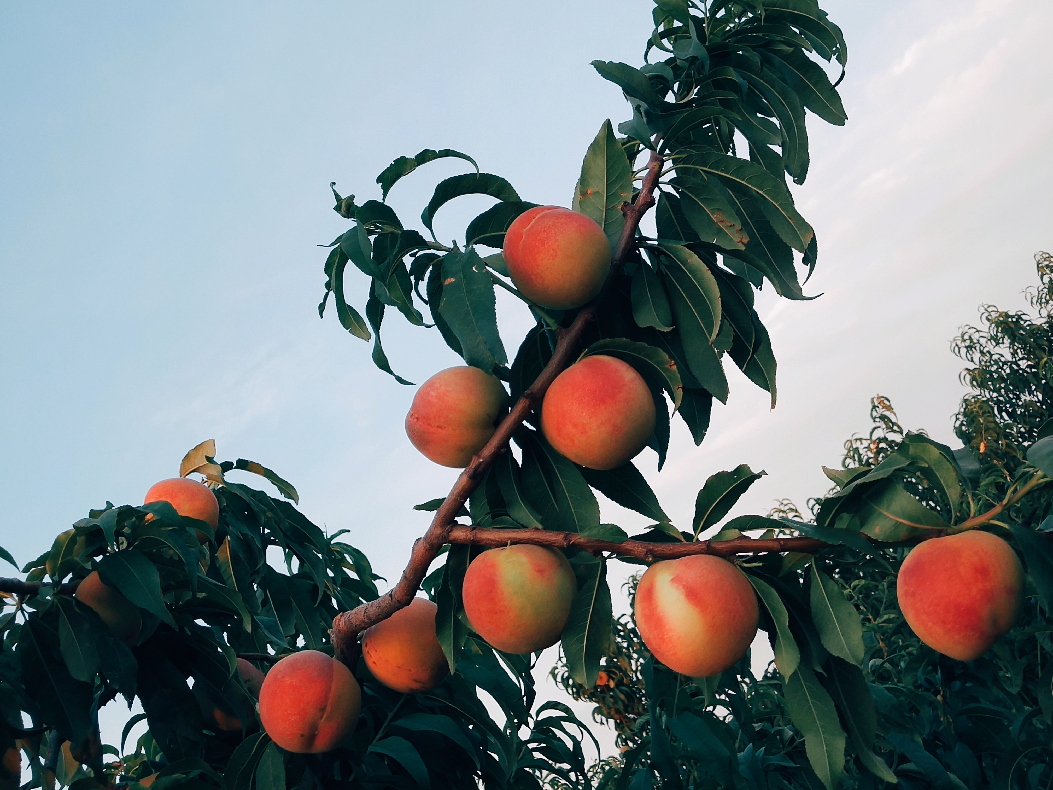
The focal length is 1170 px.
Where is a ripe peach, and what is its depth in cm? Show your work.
Pixel: (960, 592)
Edge pixels: (922, 640), (1004, 540)
Span in pixels = sqrt((1004 - 922)^2 + (640 - 540)^2) = 129 px
True span: about 7.0 cm
Distance from the camera = focal length * true span / span in pixels = 1170 * 7.0 / 129 = 63.5 cm
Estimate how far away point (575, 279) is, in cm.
70.5
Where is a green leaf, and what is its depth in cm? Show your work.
Pixel: (756, 192)
Edge pixels: (696, 149), (812, 236)
Span in pixels = sqrt((812 - 696)^2 + (236 - 149)^2) = 145 px
True span: about 9.5 cm
Distance from the camera = focal length * true span / span in pixels = 1170 * 9.5 / 145 = 76.7 cm
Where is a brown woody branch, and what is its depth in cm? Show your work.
Pixel: (494, 447)
Edge pixels: (346, 662), (662, 160)
Span in pixels = sqrt((662 - 346)^2 + (662 - 160)^2) = 593 px
True span: about 36.8 cm
Distance from the camera = focal length * true span / span in pixels = 1170 * 36.8 / 593 = 72.6 cm
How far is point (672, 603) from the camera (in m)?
0.66
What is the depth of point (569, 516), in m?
0.73
